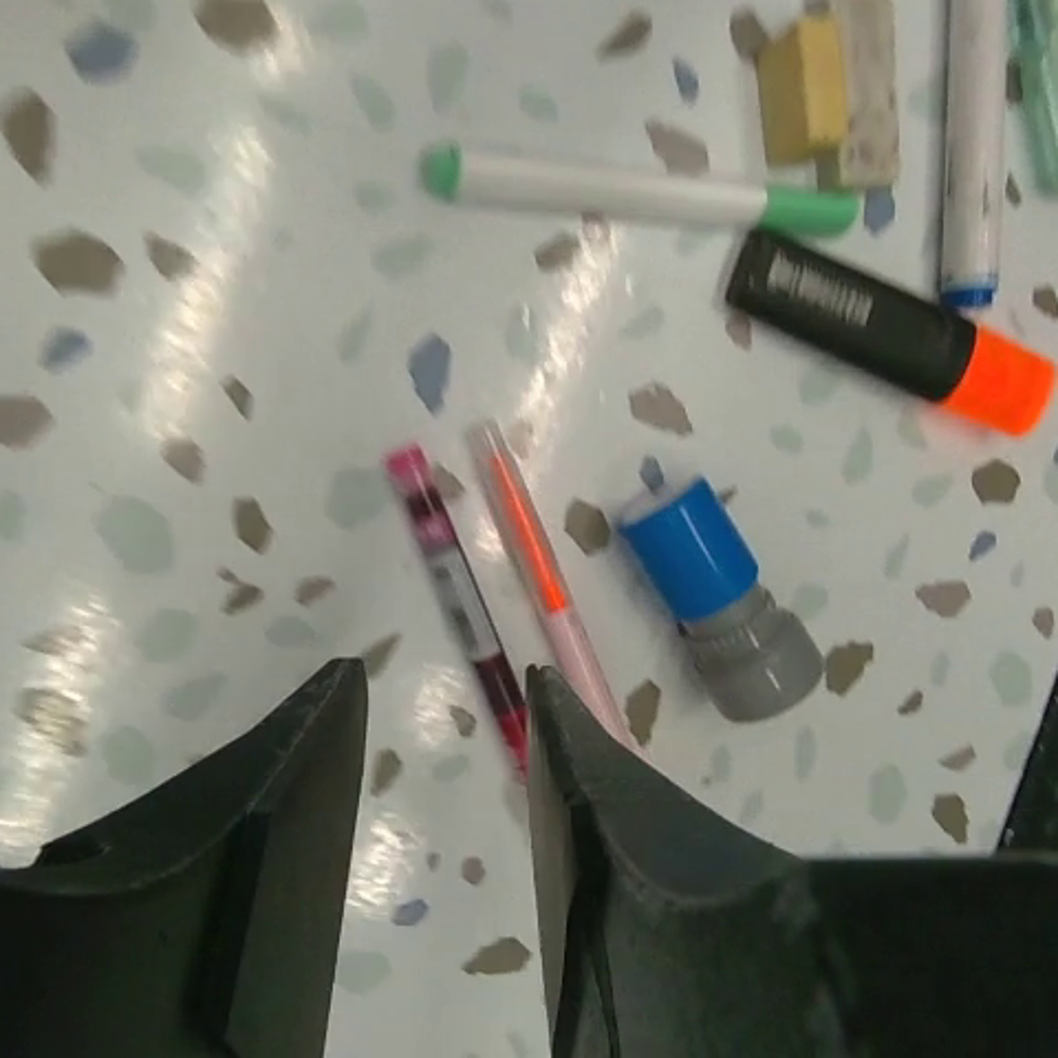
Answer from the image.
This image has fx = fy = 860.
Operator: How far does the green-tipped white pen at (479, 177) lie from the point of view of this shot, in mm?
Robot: about 221 millimetres
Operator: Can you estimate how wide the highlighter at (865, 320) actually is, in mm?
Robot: about 25 millimetres
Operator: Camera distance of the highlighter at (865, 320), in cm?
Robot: about 24.2 centimetres
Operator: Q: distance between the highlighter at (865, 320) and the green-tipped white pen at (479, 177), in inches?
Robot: about 4.5 inches
